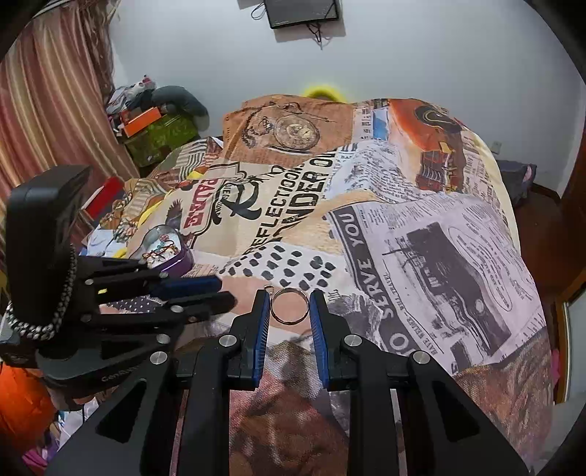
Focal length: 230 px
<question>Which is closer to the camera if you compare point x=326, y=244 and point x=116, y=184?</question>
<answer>point x=326, y=244</answer>
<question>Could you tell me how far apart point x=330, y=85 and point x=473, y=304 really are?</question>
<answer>~140.9cm</answer>
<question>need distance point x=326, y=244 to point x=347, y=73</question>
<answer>~132.1cm</answer>
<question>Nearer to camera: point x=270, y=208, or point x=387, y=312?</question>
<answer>point x=387, y=312</answer>
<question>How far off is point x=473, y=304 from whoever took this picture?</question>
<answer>~15.9cm</answer>
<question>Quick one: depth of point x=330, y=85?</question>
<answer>~112.8cm</answer>
